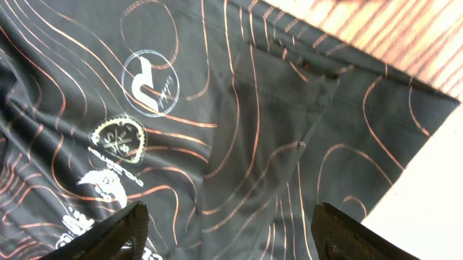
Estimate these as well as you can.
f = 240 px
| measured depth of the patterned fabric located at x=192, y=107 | 0.160 metres. |
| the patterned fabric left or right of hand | Left. |
